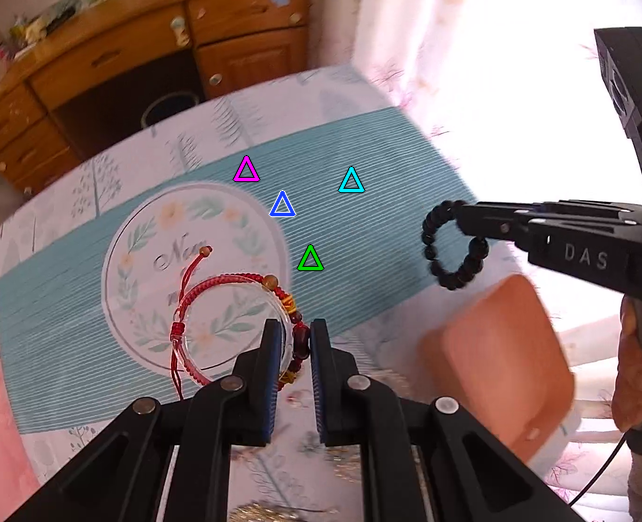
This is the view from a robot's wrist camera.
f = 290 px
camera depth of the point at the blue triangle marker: 29.0 cm
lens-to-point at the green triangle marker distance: 27.2 cm
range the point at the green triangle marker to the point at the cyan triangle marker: 10.4 cm
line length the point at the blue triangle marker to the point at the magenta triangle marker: 6.2 cm
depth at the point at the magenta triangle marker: 30.2 cm
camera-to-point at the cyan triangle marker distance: 30.9 cm
